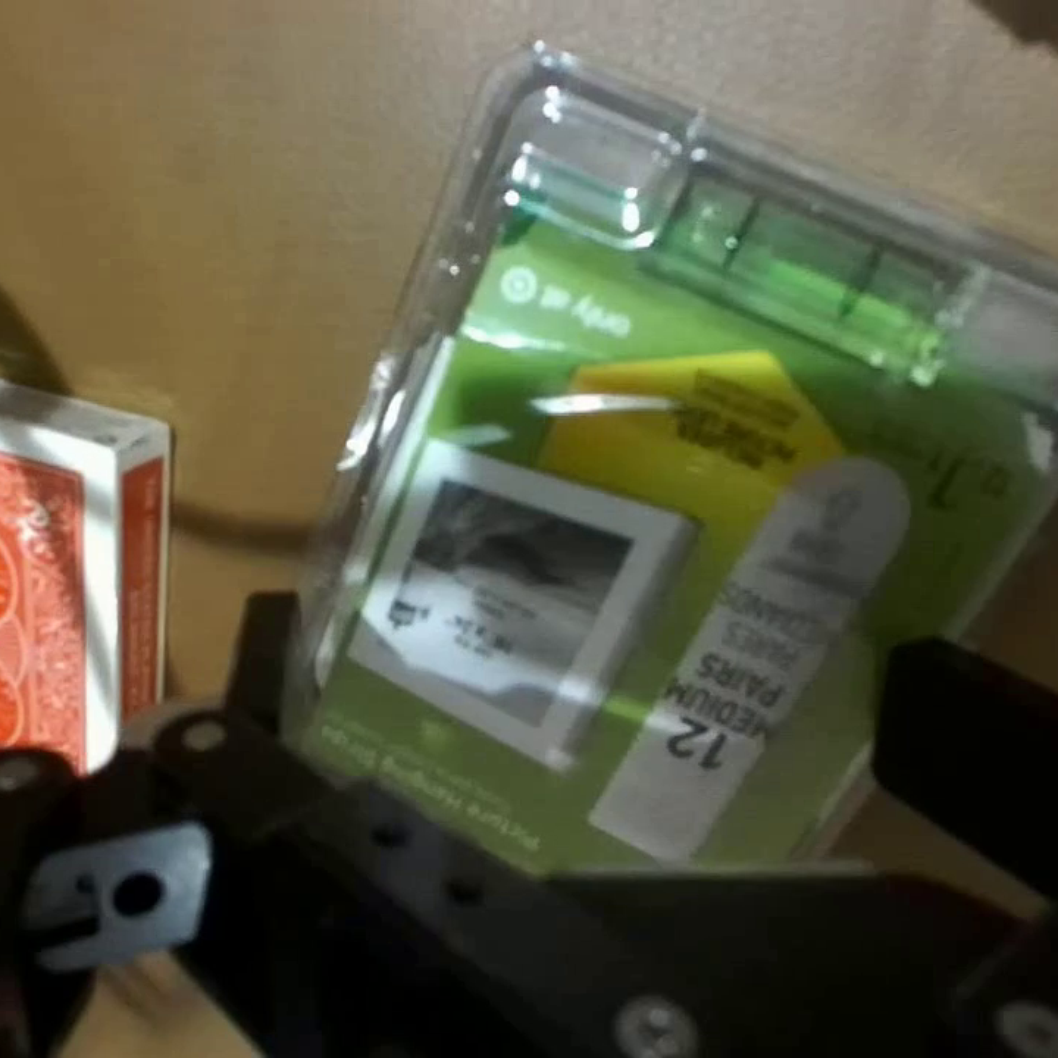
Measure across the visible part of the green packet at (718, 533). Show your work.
Actual size ≈ 9.8 cm
Edge pixels: (372, 387), (954, 633)
Size in the image = sqrt((954 - 372)^2 + (633 - 387)^2) = 632 px
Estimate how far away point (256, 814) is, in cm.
10.1
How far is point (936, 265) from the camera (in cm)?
14.5
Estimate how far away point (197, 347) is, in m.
0.198
